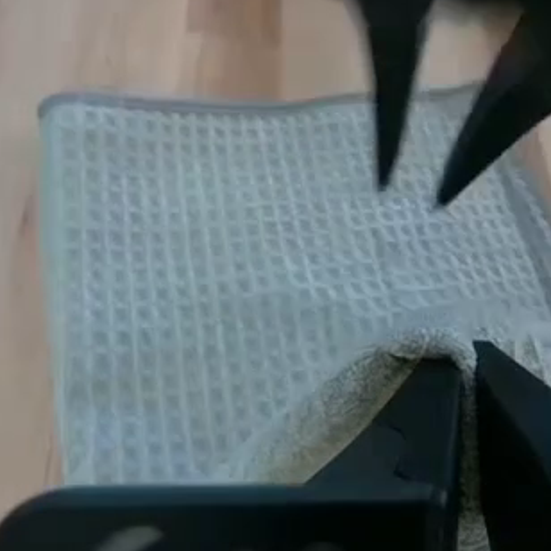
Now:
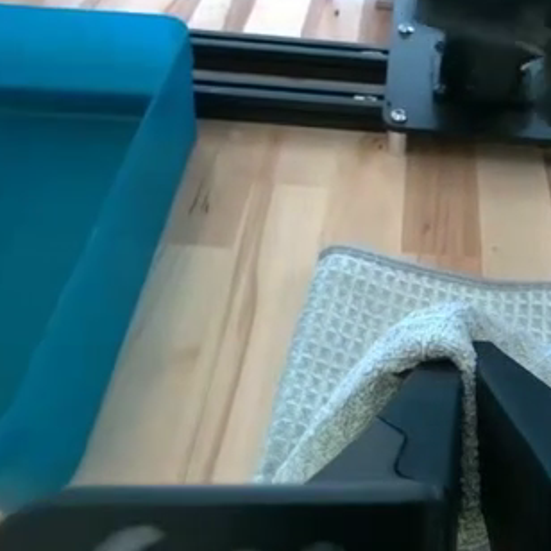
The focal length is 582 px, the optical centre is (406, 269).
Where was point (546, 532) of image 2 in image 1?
on the gripper
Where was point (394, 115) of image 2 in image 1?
out of view
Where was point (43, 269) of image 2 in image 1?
out of view
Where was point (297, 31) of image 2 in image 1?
out of view
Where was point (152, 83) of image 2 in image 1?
out of view
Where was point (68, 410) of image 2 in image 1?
out of view
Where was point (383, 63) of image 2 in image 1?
out of view
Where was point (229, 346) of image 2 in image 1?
out of view
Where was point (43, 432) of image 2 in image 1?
out of view
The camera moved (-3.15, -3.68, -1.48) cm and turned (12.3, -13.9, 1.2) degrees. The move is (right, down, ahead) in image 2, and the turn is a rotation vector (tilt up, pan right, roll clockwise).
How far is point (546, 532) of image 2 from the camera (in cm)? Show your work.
In image 1: it moves with the camera, so can't triangulate
Depth by eye ≈ 6.2 cm
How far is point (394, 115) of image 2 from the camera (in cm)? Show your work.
In image 1: out of view, so can't triangulate
Depth by eye ≈ 34.6 cm
